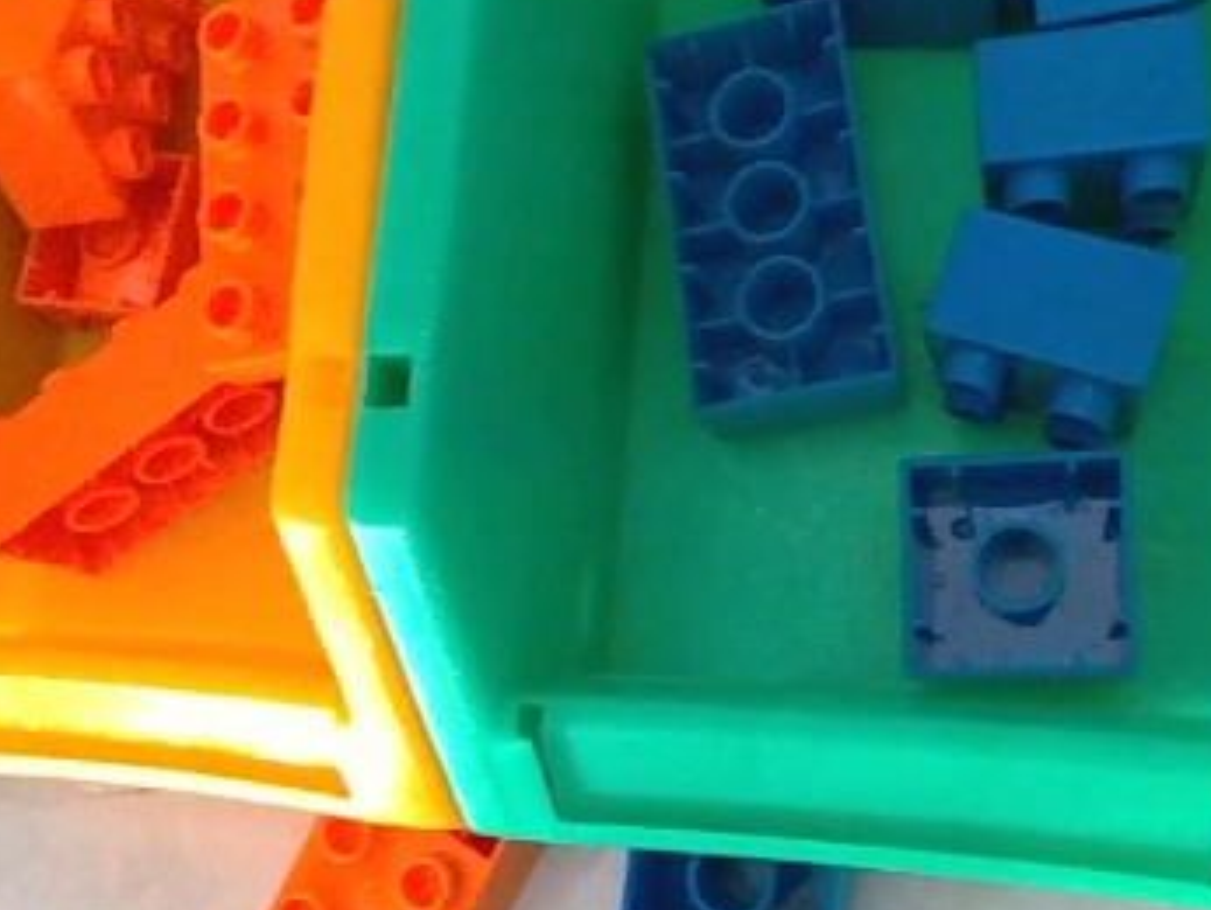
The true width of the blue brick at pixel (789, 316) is 1.2 inches.
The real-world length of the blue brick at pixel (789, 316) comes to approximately 2.6 inches.
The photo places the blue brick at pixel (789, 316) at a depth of 8.6 inches.
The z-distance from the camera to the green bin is 9.1 inches.
